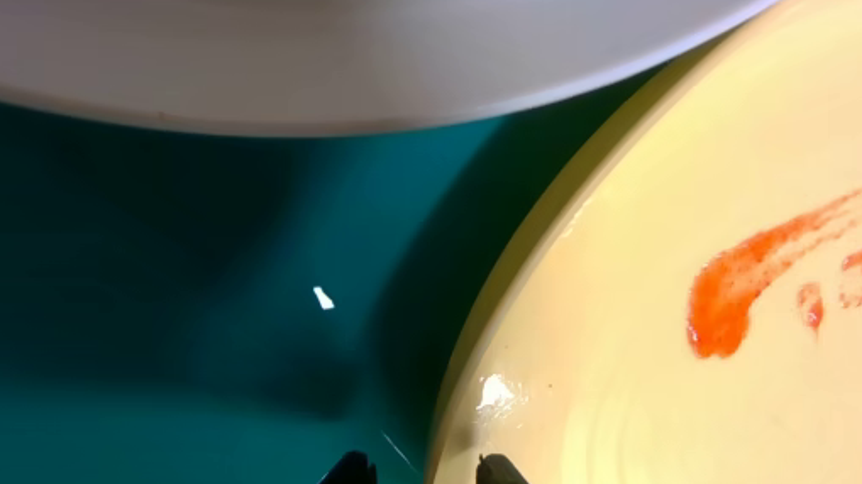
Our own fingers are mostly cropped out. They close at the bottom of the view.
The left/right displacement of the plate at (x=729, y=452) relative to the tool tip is 7.8 centimetres right.
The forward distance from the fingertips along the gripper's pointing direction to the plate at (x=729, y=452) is 3.6 centimetres.
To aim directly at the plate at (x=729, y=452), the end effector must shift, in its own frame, down.
